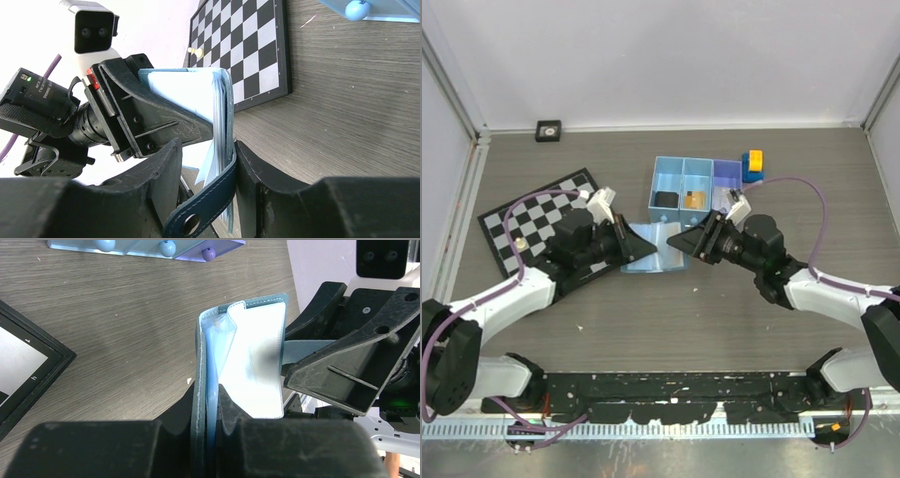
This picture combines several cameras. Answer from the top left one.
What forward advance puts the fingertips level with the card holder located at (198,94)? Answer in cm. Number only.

5.0

